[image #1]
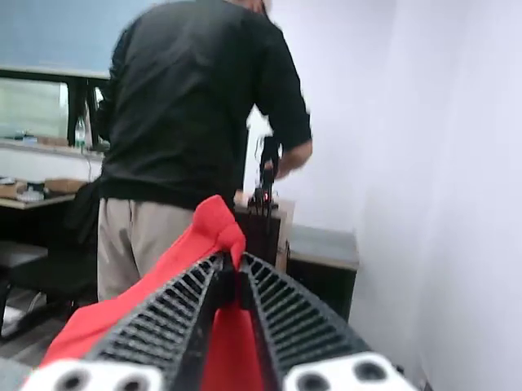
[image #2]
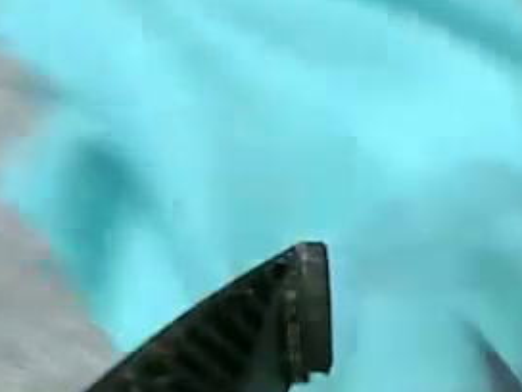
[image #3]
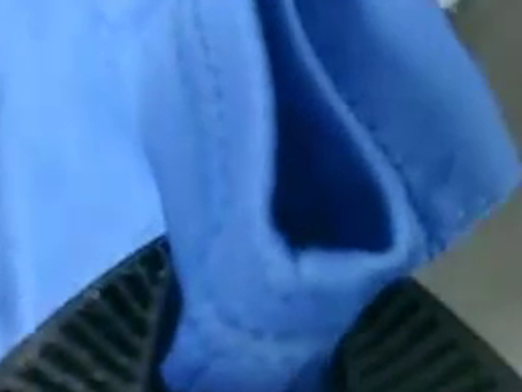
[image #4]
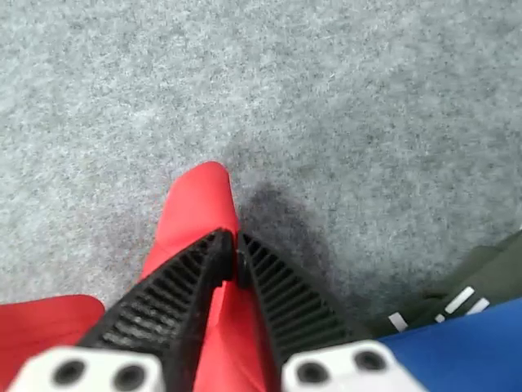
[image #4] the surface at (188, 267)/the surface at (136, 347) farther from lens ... surface at (188, 267)
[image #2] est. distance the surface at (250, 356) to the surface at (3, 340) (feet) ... 0.5
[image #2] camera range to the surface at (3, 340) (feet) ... 0.8
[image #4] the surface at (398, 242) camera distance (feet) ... 0.5
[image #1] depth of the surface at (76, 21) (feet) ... 6.6
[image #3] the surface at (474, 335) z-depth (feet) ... 0.4
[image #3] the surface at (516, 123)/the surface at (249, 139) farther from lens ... surface at (516, 123)
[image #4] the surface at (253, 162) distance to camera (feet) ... 0.6
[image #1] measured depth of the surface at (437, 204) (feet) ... 3.9
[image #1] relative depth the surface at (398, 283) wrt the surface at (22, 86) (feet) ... -2.7
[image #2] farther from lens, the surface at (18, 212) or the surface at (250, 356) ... surface at (18, 212)
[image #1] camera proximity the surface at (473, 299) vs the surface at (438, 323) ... surface at (473, 299)
